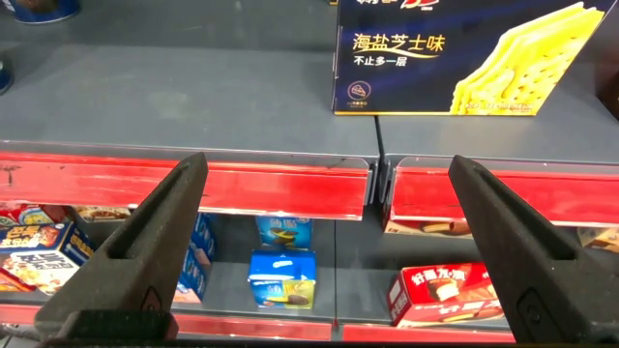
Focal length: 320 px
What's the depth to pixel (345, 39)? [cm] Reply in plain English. About 20.2 cm.
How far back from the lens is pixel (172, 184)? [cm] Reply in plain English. It's 10.1 cm away.
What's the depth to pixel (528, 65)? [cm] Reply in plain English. 21.1 cm.
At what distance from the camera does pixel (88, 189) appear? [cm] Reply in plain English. 23.3 cm, roughly.
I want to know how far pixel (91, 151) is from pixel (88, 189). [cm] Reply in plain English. Close to 3.0 cm.
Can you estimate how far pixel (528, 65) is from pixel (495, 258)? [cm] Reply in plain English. Straight line: 18.0 cm.
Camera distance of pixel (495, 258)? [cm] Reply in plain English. It's 9.4 cm away.
